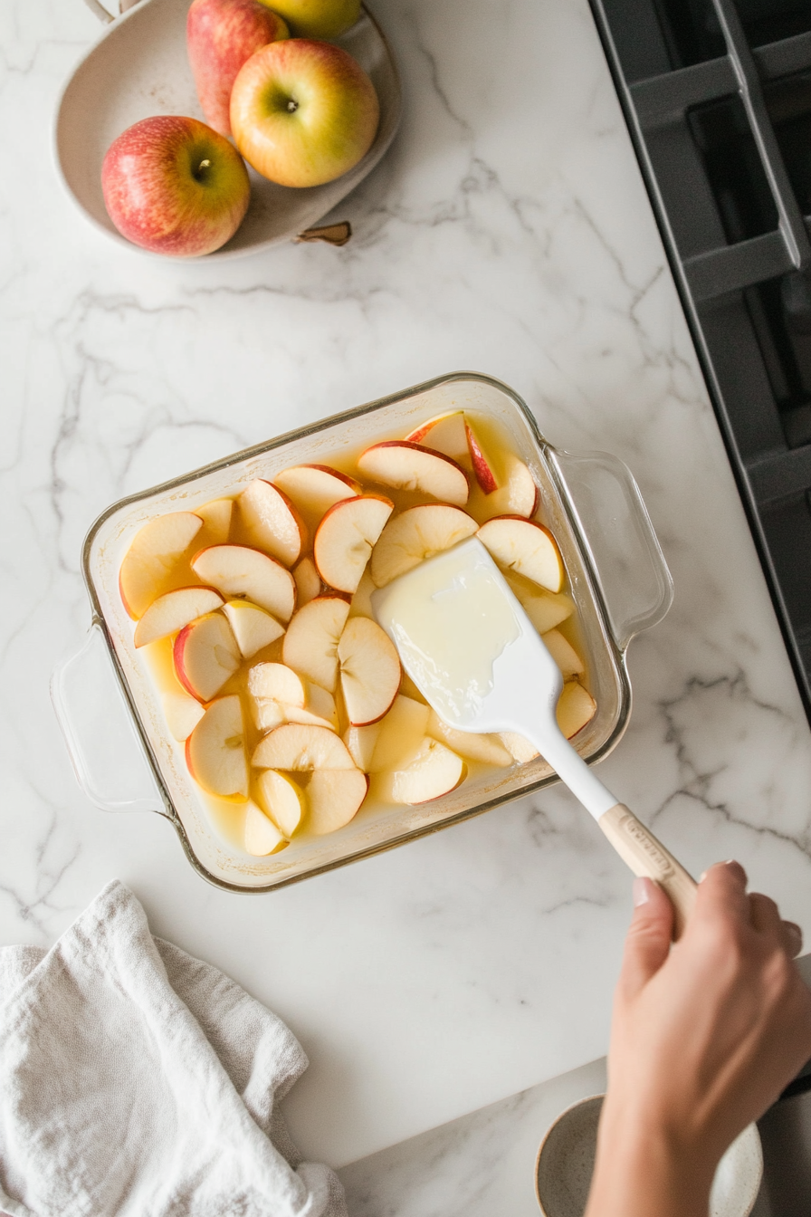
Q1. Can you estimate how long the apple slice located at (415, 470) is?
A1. Approx. 57 mm.

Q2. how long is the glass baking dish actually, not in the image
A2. Approx. 325 mm.

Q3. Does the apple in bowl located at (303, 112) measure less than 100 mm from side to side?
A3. Yes.

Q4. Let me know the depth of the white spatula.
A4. Approx. 587 mm.

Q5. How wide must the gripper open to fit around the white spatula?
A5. Approx. 58 mm.

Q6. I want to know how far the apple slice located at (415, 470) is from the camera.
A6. Approx. 606 mm.

